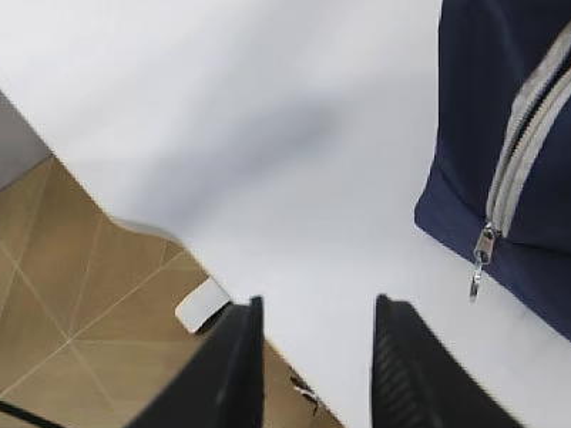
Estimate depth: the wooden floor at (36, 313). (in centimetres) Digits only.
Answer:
133.6
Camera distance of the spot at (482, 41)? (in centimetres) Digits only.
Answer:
27.8
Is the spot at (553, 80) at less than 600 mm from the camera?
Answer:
yes
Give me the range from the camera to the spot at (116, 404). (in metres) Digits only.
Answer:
1.214
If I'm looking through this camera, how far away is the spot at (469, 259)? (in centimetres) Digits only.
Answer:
41.8
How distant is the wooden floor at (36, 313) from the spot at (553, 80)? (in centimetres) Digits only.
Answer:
123.6
